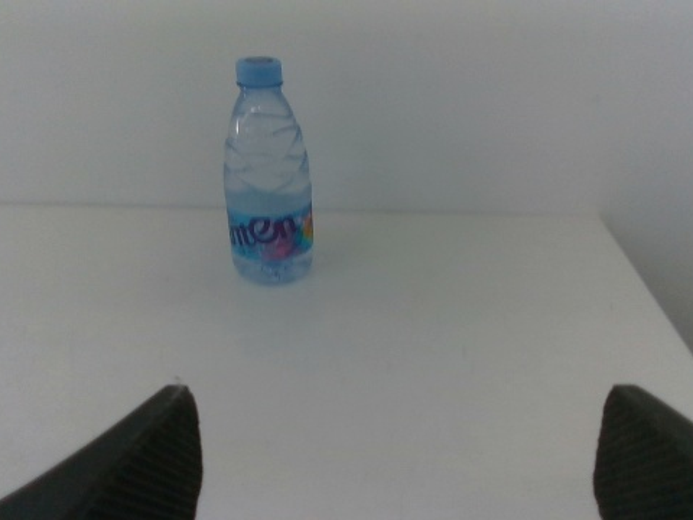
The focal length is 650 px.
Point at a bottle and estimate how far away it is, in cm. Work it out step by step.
Location: (267, 178)
Edge pixels: (254, 56), (277, 283)
Apparent size = √((277 - 254)² + (283 - 56)²) = 228 px
Actual size ≈ 17.2 cm
Depth = focal length · actual size / apparent size = 650 · 17.2 / 228 = 49.0 cm
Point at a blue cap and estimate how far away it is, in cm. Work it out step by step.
Location: (257, 67)
Edge pixels: (237, 72), (280, 72)
Apparent size = 280 - 237 = 43 px
Actual size ≈ 3.1 cm
Depth = focal length · actual size / apparent size = 650 · 3.1 / 43 = 46.9 cm
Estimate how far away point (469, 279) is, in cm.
53.8
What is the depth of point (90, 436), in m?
0.367
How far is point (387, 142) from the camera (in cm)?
62.3
